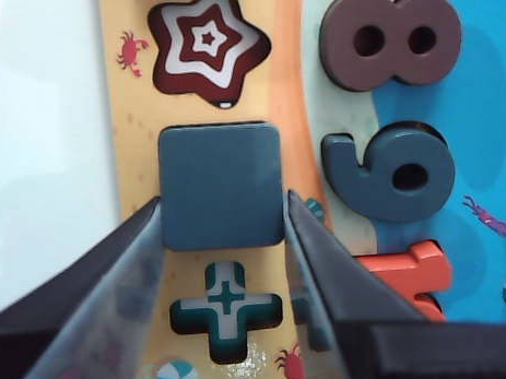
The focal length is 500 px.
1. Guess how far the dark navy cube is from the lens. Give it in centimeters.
11.7 centimeters.
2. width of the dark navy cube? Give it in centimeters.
2.8 centimeters.
